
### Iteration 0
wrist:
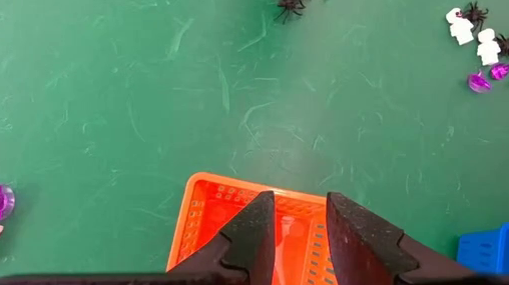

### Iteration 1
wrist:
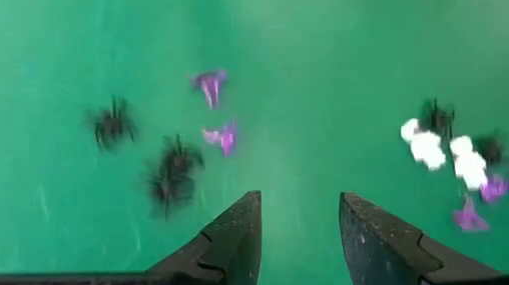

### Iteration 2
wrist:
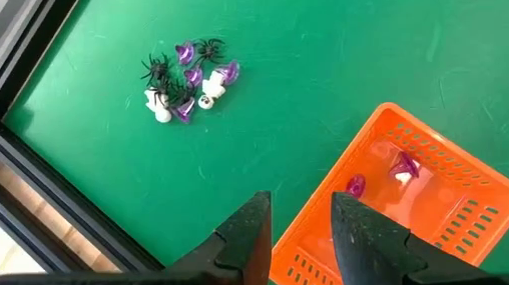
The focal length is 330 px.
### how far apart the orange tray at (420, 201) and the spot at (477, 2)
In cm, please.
17.2

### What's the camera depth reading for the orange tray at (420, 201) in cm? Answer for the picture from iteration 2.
26.0

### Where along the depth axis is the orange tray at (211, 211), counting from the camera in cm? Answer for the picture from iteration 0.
24.9

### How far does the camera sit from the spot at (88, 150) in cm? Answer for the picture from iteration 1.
19.7

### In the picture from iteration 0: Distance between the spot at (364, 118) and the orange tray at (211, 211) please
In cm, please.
15.4

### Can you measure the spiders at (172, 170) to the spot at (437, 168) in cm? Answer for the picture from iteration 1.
18.0

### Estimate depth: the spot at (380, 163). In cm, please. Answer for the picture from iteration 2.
26.9

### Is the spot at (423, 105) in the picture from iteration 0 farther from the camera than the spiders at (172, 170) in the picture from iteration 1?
yes

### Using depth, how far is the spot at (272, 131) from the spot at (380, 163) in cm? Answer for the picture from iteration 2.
9.8

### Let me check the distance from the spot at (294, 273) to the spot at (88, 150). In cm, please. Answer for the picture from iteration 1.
14.3

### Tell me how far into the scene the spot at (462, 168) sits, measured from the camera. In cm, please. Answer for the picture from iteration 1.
21.9

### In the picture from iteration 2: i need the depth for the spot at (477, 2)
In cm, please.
25.9

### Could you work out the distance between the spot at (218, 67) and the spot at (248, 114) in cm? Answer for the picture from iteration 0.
4.7

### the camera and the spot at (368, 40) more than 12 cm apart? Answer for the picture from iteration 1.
yes

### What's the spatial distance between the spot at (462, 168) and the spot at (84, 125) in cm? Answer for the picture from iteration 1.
25.2

